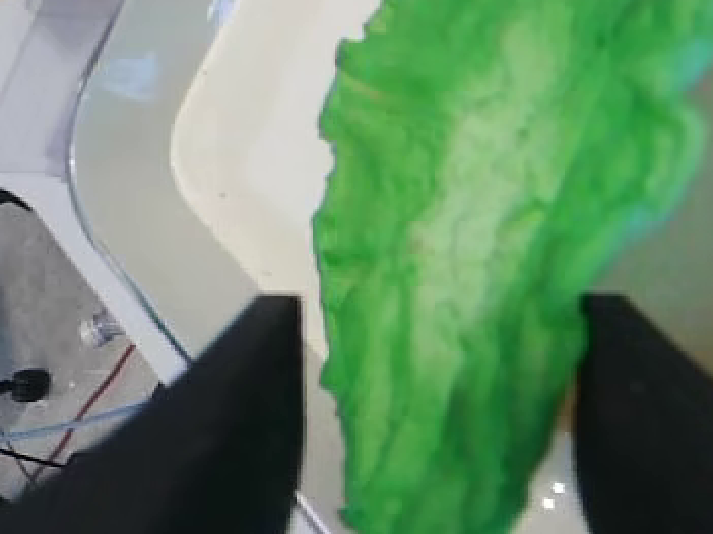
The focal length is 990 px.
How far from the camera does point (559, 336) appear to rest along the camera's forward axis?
0.12 m

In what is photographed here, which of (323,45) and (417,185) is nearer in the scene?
(417,185)

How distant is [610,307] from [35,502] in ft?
0.21

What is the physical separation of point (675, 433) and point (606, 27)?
5.0 cm

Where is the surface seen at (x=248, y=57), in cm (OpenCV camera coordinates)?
(-2.7, -5.3, 25.0)

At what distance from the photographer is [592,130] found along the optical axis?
112mm

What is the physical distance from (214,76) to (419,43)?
0.468 ft

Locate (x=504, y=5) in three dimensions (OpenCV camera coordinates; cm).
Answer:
(1.8, -3.2, 11.7)

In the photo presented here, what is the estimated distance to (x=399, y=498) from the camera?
0.12 m

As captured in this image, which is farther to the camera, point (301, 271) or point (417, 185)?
point (301, 271)

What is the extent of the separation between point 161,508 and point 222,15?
195mm

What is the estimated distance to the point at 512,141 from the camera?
0.12 m

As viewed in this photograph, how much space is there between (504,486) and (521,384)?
1.2 centimetres

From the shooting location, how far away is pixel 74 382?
188.4 centimetres

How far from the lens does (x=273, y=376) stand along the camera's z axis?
106 mm

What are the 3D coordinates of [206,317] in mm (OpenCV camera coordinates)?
(-36, 12, 244)

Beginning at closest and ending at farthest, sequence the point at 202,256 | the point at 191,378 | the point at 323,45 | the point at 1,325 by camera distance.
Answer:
1. the point at 191,378
2. the point at 323,45
3. the point at 202,256
4. the point at 1,325

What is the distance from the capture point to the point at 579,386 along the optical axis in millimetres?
117

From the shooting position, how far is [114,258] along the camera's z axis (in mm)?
250

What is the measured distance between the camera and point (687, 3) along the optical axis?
0.11 metres

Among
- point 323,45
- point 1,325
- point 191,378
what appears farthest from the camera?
point 1,325

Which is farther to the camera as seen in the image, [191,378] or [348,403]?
[348,403]
